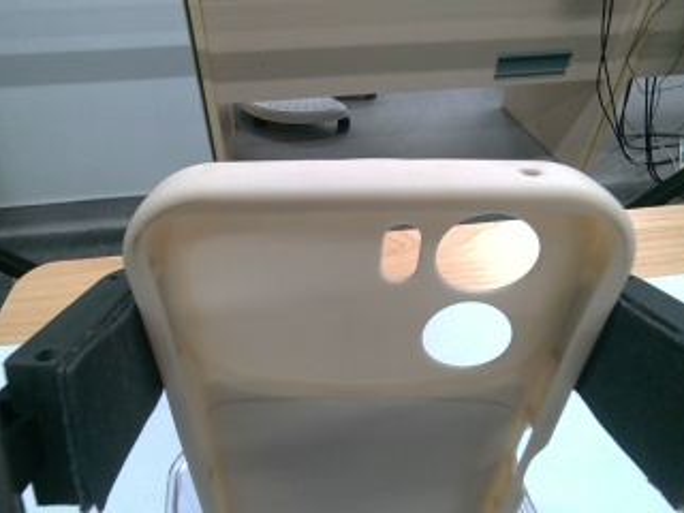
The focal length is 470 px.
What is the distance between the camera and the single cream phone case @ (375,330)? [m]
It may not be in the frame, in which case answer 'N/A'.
About 0.084 m.
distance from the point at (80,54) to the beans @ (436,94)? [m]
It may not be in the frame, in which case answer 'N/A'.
N/A
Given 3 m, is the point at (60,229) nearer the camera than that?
Yes.
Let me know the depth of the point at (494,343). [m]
About 0.267 m.
